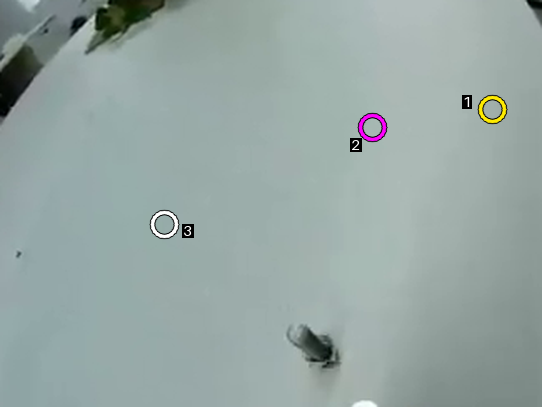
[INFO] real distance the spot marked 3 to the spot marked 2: 19 centimetres.
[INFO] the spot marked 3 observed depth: 29 centimetres.
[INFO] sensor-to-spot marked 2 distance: 27 centimetres.
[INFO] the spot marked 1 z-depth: 25 centimetres.
